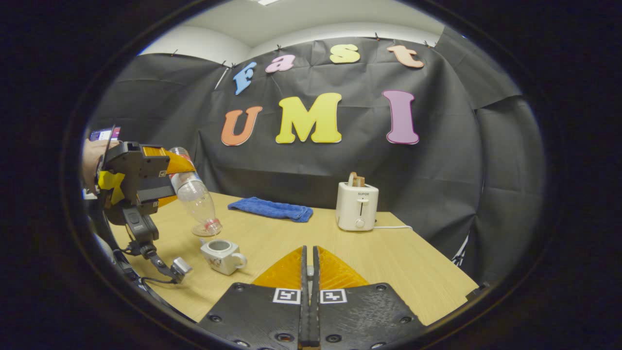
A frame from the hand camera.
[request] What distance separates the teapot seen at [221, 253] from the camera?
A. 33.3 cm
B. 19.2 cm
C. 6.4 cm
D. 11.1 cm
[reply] B
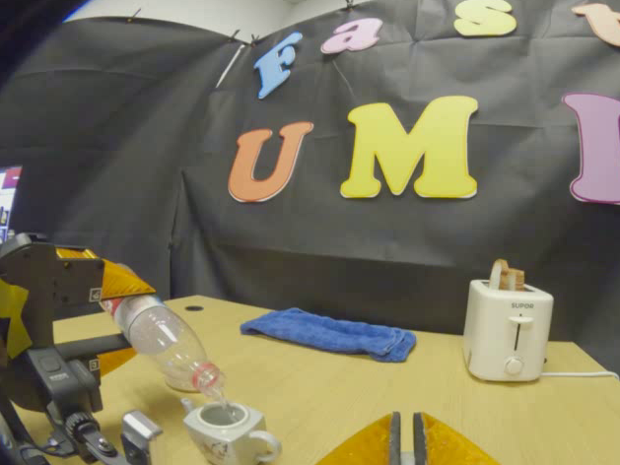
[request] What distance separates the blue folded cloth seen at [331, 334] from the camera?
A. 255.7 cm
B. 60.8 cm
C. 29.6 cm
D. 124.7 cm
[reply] B
